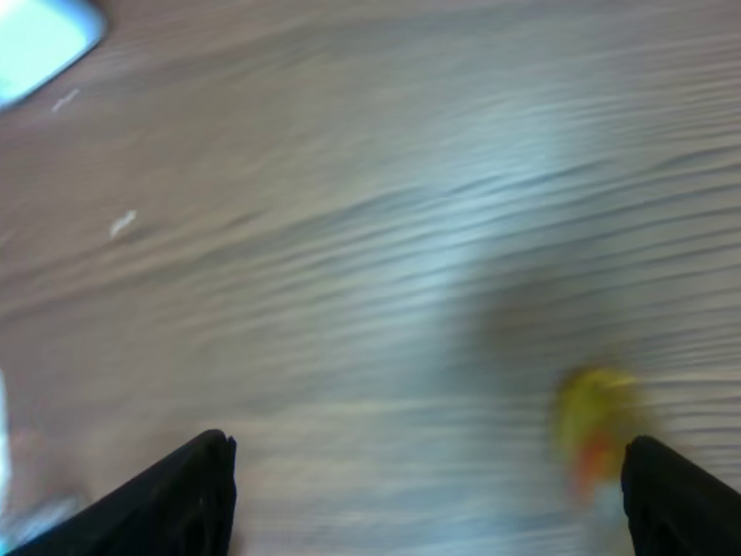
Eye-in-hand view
**To get my fingers lined up with the white scanner at (16, 44), which way and how far do I move sideways in meters?**
left: 0.232

**Along the approach axis only, how far from the fingertips to the white scanner at (16, 44) in meters? Just the number.**
0.223

**My camera shows the white scanner at (16, 44); should I move up or down in this frame to point straight at it?**
up

